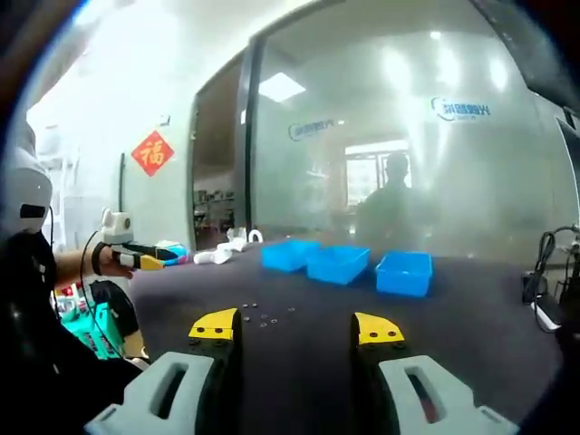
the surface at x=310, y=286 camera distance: 41 centimetres
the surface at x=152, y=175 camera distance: 133 centimetres
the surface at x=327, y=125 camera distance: 73 centimetres
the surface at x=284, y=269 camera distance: 52 centimetres
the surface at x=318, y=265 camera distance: 45 centimetres
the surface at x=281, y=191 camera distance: 92 centimetres
